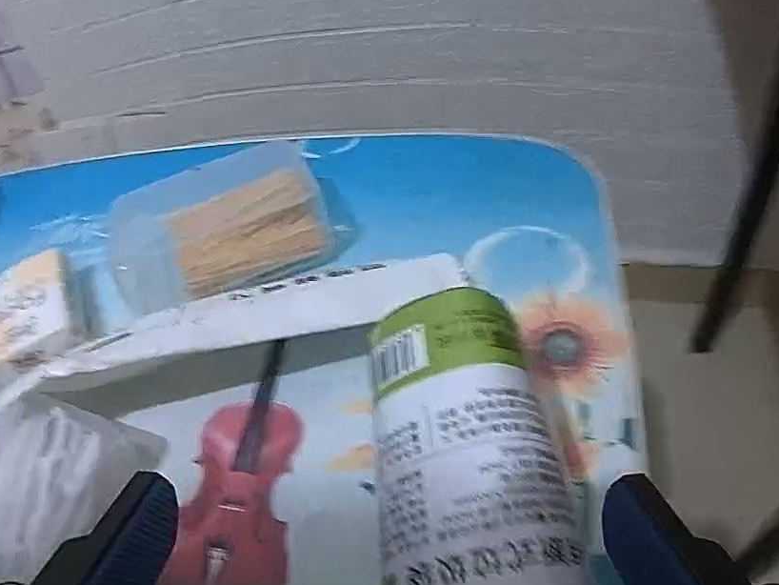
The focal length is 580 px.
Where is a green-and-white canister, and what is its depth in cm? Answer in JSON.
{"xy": [470, 481], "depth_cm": 11.7}
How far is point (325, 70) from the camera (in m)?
0.722
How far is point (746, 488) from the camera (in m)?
0.685
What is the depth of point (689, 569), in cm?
7.4
